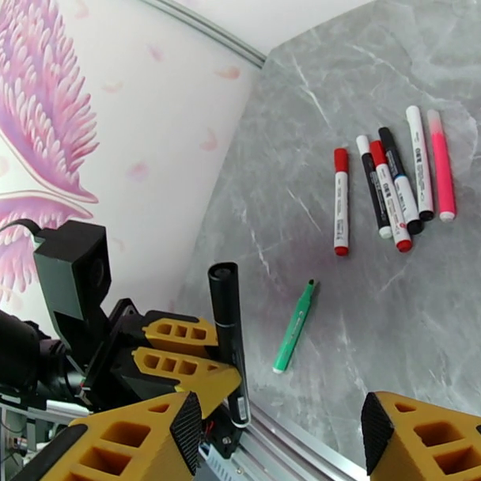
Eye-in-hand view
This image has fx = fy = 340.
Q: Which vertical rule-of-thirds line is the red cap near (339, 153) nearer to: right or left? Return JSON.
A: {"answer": "right"}
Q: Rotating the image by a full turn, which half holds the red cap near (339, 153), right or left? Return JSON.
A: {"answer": "right"}
